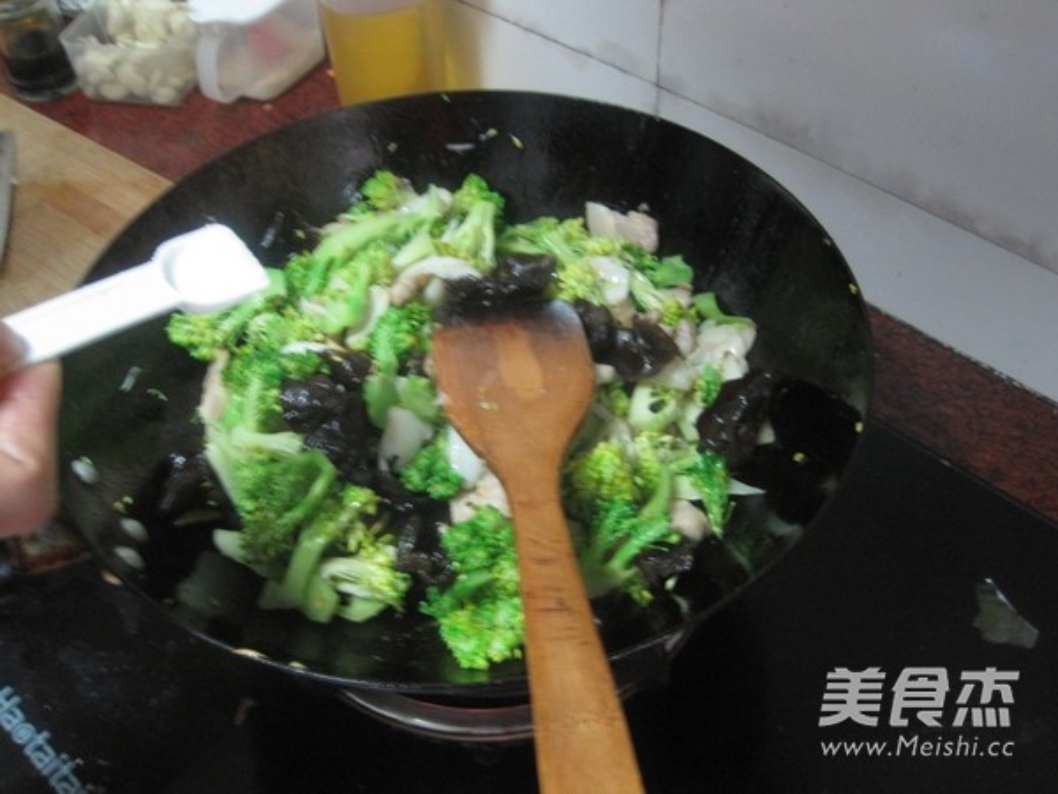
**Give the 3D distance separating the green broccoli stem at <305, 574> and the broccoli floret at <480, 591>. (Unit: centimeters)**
6.5 cm.

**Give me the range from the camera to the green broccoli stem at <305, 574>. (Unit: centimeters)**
56.1 cm.

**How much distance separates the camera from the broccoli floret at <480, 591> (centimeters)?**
55.4 cm.

